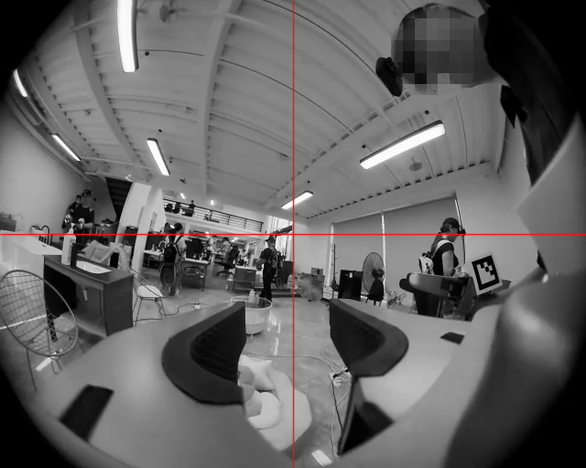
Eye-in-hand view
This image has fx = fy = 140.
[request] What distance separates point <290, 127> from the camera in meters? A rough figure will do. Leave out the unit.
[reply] 1.6
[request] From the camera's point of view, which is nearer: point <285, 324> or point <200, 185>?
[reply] point <285, 324>
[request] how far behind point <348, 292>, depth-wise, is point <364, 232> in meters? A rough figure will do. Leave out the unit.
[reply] 0.7
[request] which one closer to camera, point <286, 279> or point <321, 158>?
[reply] point <321, 158>
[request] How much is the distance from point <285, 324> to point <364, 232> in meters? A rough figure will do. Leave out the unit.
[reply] 2.9
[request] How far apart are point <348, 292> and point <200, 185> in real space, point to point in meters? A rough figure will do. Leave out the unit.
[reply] 4.5
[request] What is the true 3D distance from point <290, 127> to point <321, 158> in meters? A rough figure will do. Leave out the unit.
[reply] 0.7
